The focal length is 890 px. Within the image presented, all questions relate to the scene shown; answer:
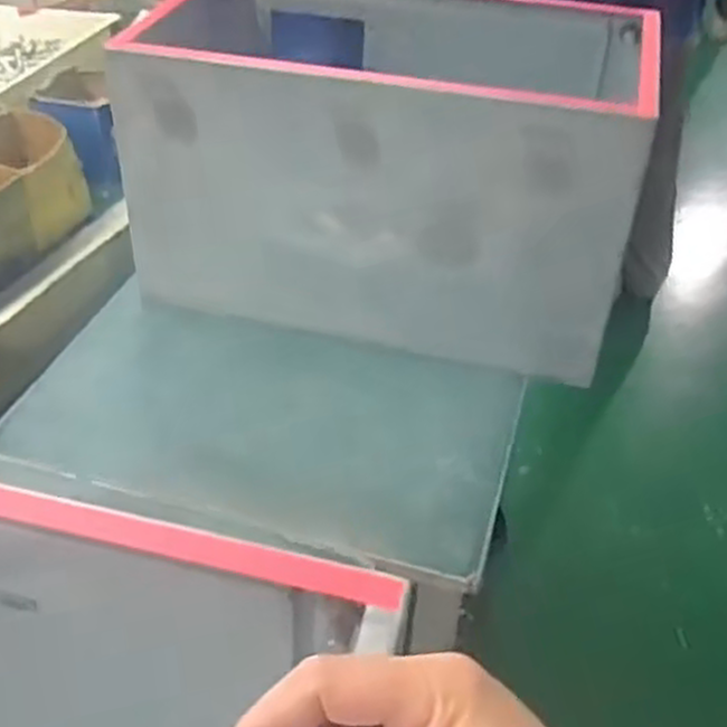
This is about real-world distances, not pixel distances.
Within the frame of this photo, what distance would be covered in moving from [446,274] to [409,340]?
94mm

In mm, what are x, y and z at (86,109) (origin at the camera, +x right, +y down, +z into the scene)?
(-378, -347, 1204)

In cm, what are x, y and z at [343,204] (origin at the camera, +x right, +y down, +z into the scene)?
(-2.1, -16.8, 93.5)

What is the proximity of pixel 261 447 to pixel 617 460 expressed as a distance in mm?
1106

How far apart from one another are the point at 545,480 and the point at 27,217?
46.56 inches

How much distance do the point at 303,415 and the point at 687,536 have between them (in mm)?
1141

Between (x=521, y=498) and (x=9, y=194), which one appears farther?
(x=521, y=498)

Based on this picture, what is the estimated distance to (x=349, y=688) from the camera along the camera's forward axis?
0.244m

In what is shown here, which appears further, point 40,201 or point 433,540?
point 40,201

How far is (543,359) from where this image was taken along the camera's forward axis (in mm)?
941

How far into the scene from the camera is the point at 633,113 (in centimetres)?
78.6

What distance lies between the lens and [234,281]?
3.333ft

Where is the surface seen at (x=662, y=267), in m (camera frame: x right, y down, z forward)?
(0.736, -0.235, 2.199)

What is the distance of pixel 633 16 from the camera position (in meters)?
0.999

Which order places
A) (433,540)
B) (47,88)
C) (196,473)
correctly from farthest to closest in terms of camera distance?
(47,88)
(196,473)
(433,540)

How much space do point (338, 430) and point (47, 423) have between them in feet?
0.981

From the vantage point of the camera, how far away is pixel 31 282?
1.049 m

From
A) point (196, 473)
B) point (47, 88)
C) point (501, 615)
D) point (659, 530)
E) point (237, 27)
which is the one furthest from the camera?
point (659, 530)

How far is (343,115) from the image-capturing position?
0.862 metres

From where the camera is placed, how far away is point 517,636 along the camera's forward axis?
5.030ft

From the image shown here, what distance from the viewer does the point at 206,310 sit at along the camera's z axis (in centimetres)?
103.6

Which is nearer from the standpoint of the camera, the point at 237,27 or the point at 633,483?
the point at 237,27

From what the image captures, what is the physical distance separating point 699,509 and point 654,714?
507 mm
